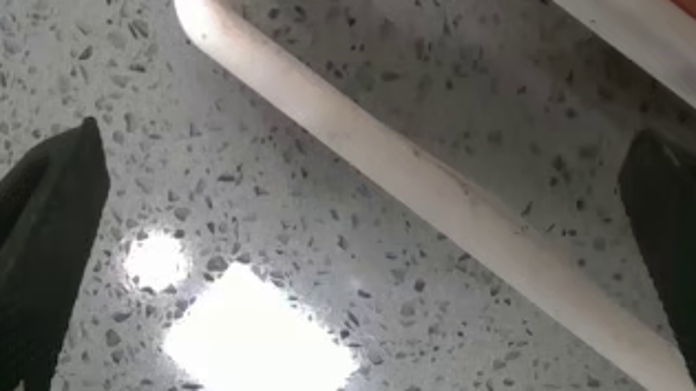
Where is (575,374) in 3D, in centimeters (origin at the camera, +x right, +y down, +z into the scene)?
(5.7, 4.5, 18.6)

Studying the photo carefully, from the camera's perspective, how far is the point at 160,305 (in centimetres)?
19.0

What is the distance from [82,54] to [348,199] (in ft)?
0.255

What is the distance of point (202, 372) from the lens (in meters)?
0.192

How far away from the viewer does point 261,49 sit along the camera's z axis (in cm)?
13.5

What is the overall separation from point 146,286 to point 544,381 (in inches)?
4.18

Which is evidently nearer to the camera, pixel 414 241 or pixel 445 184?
pixel 445 184

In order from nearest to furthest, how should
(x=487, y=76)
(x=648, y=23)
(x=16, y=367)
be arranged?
(x=16, y=367), (x=648, y=23), (x=487, y=76)

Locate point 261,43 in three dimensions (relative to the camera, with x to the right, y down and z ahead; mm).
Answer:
(-17, -29, 136)

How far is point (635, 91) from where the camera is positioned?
6.87 inches

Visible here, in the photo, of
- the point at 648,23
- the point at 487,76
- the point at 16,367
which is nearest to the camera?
the point at 16,367

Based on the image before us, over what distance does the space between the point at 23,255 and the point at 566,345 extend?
13.9cm

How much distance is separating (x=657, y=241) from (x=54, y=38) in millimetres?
148

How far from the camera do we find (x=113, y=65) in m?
0.181

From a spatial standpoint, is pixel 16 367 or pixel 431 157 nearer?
pixel 16 367

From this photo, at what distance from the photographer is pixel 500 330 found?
0.608 ft

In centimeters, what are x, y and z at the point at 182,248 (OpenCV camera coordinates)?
(-4.4, 1.4, 18.7)

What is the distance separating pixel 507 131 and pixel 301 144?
51mm

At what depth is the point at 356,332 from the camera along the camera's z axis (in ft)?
0.615

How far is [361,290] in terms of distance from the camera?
18.6 centimetres

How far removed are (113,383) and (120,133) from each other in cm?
6.8

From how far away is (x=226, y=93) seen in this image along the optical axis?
0.591ft

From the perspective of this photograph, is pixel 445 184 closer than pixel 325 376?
Yes
